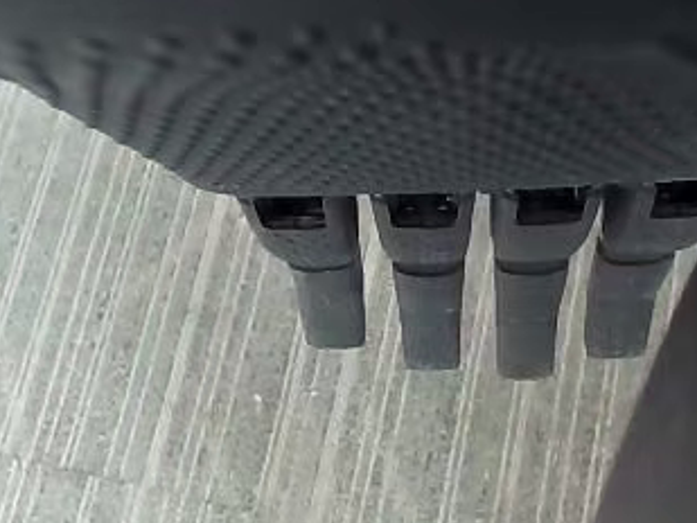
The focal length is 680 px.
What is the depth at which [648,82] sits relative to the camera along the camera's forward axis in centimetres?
6.8

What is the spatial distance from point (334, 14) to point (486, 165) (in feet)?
0.105

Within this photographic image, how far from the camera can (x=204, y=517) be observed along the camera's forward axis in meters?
0.499

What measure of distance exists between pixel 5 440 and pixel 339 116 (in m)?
0.523

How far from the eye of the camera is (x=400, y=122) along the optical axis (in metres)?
0.076

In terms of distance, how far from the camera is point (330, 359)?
0.511 m

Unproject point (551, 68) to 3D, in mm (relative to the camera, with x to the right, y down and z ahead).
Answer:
(20, -19, 66)

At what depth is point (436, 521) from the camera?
0.486m

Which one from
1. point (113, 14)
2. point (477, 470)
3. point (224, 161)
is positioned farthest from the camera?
point (477, 470)

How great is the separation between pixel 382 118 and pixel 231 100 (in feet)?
0.053

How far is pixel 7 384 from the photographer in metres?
0.525

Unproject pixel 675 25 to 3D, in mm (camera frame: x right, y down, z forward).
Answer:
(30, -22, 60)

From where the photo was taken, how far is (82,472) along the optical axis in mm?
510

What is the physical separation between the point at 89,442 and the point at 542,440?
0.324 meters

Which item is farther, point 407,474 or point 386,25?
point 407,474

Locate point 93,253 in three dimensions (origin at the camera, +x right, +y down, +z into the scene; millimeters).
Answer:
(-187, -6, 537)

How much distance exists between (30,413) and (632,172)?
0.520 meters

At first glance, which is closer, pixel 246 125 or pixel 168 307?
pixel 246 125

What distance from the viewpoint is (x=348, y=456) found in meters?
0.498

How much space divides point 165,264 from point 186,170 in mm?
461

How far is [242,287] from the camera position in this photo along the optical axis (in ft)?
1.721

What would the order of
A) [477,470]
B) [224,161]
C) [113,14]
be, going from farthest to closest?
[477,470]
[224,161]
[113,14]
